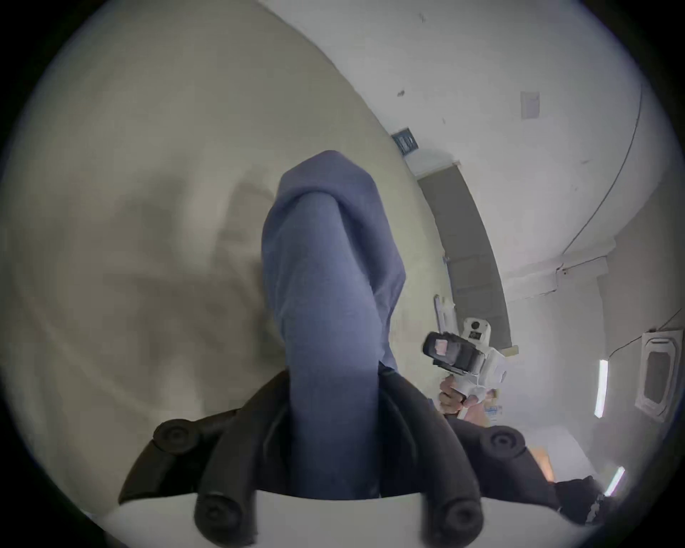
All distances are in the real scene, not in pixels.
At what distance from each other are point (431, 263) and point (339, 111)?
0.616 m

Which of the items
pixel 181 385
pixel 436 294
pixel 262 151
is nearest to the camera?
pixel 181 385

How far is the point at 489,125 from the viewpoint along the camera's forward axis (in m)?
0.789

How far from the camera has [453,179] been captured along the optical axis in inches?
42.12

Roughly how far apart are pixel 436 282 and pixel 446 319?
18.4cm

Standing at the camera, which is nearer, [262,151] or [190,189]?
[190,189]

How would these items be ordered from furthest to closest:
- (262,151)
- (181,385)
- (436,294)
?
(436,294) → (262,151) → (181,385)

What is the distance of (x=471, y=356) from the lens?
0.228 metres

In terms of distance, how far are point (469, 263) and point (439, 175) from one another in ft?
2.080

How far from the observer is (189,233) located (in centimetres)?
10.3

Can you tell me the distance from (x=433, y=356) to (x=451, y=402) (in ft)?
0.375

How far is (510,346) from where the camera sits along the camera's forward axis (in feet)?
2.292

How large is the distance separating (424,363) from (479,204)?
167.8cm

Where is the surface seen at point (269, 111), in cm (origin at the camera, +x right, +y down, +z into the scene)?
(-8.6, -19.3, 17.7)

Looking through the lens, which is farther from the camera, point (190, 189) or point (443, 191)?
point (443, 191)

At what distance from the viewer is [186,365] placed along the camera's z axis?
3.33 inches

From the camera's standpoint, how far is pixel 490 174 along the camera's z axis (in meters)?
1.174

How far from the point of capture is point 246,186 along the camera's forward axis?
144mm

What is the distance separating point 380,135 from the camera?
68.5 centimetres

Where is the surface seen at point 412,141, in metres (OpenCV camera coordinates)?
(0.422, -0.811, 1.015)

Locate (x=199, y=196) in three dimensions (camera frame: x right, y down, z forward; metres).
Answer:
(-0.098, -0.054, 0.109)

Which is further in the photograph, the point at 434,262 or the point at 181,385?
the point at 434,262

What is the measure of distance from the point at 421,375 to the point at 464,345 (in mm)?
241
